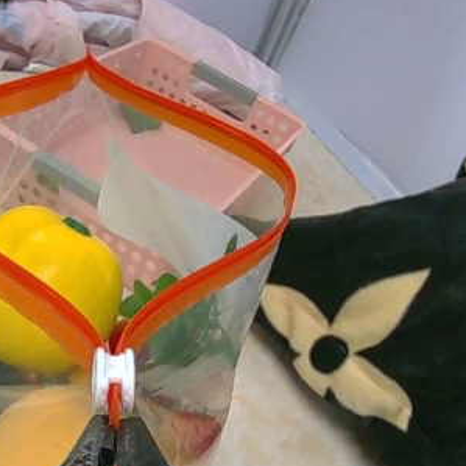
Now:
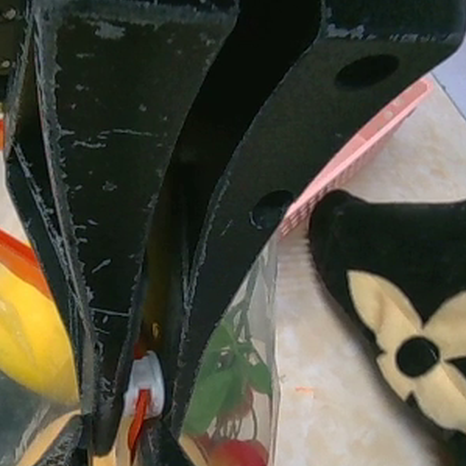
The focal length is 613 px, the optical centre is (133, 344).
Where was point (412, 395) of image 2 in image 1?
[329, 390]
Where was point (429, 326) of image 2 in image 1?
[335, 324]
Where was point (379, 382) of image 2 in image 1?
[298, 384]
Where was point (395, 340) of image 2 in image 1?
[307, 342]
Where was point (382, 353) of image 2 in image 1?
[297, 355]
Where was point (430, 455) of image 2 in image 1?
[353, 446]
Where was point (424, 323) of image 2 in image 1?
[331, 322]
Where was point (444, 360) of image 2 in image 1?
[353, 353]
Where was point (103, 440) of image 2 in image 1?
moved
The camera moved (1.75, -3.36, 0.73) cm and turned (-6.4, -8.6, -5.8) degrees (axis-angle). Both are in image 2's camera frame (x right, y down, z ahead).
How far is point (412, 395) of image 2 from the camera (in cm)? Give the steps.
Match in image 1: (329, 390)
Lens distortion: small
Corrected for the turn = (329, 390) rotated by (6.4, 8.6, 5.8) degrees = (433, 348)
Parallax in y = 348 - 395 = -47 px
Pixels from centre = 348 - 344 = 4 px
Depth = (focal length * move down - pixels from centre * move ahead) / parallax = (613 * (-3.36) - 4 * 0.73) / (-47) = (-2059.68 - 2.92) / (-47) = -2062.6 / (-47) = 43.9 cm
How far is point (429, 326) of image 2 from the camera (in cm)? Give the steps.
Match in image 1: (335, 324)
Lens distortion: small
Corrected for the turn = (335, 324) rotated by (6.4, 8.6, 5.8) degrees = (450, 278)
Parallax in y = 278 - 326 = -48 px
Pixels from centre = 278 - 344 = -66 px
Depth = (focal length * move down - pixels from centre * move ahead) / parallax = (613 * (-3.36) - (-66) * 0.73) / (-48) = (-2059.68 - (-48.18)) / (-48) = -2011.5 / (-48) = 41.9 cm
